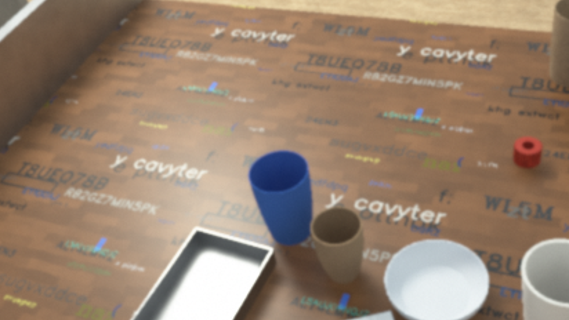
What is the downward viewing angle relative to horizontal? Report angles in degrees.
43
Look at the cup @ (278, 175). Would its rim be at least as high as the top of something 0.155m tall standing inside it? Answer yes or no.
no
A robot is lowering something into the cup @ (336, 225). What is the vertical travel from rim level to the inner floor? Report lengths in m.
0.074
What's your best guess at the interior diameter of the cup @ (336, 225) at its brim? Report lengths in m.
0.050
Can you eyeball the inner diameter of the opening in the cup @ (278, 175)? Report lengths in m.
0.064
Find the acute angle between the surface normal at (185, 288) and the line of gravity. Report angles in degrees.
0
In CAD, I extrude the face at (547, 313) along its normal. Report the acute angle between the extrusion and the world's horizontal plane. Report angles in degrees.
6
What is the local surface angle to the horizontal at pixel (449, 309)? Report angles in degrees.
1
